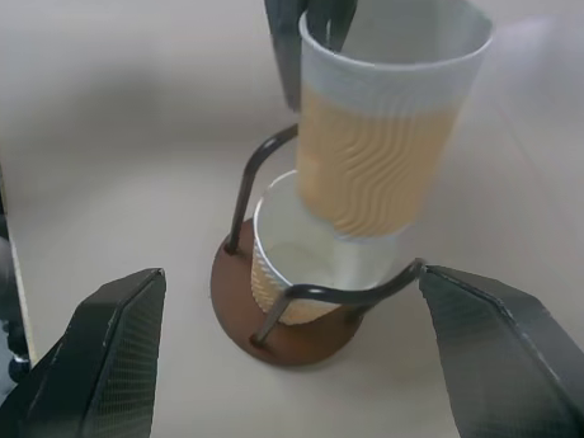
Given the spot at <95, 106> and the spot at <334, 225>, return the one closer to the camera. -> The spot at <334, 225>.
need distance the spot at <95, 106> to the spot at <139, 125> -> 3.7 cm.
Guess how far the spot at <139, 125> is from the lens. -> 36.8 cm.
camera to the spot at <42, 179> distance pls -> 33.6 cm.
Please tell me the depth of the spot at <152, 201> as seen from the camera. -> 34.4 cm.
Is the spot at <133, 224> more than 45 cm from where the picture was taken? True or false? -> False.
Find the depth of the spot at <65, 161>. -> 34.5 cm.
How far off is the spot at <152, 201> from the spot at <334, 225>? -> 17.2 cm.
